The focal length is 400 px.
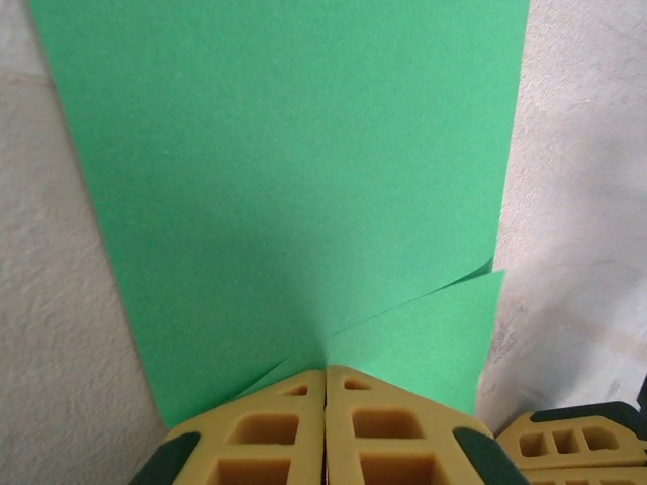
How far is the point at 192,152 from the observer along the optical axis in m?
0.06

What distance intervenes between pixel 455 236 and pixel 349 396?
0.06m

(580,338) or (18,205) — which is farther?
(580,338)

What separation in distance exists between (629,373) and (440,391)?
246 mm

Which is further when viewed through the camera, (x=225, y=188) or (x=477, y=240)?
(x=477, y=240)

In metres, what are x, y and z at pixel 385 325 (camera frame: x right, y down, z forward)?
(0.017, 0.022, 0.103)

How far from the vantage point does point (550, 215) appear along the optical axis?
139 mm

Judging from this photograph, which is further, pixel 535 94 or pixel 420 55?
pixel 535 94

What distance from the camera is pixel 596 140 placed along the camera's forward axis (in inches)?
5.66

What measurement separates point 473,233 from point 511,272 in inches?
1.22

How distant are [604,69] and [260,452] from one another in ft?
0.51

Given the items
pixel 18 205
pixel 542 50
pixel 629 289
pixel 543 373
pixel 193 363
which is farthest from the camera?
pixel 629 289

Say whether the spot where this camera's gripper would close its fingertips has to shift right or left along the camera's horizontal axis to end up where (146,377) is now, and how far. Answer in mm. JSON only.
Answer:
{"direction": "left", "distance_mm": 31}

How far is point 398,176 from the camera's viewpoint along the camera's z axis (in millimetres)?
90

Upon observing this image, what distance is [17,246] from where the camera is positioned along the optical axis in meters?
0.05

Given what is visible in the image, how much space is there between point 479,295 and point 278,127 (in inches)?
3.58

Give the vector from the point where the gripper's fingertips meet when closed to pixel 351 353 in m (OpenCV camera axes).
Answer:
(0.007, -0.006, 0.004)

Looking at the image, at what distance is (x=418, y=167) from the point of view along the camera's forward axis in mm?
93

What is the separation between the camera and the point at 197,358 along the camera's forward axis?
7.2 centimetres

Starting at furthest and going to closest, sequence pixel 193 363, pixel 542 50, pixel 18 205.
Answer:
pixel 542 50 → pixel 193 363 → pixel 18 205

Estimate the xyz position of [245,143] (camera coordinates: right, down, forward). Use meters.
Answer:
(-0.012, -0.016, 0.066)

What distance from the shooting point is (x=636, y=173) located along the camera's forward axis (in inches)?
6.95

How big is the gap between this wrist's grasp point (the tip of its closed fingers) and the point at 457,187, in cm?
6.1

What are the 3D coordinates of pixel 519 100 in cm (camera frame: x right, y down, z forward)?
(5.5, -3.9, 10.8)

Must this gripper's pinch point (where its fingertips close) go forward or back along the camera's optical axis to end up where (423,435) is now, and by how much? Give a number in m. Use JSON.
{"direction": "back", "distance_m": 0.031}

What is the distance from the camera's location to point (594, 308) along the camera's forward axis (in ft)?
0.65

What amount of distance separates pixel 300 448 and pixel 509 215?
0.318 feet
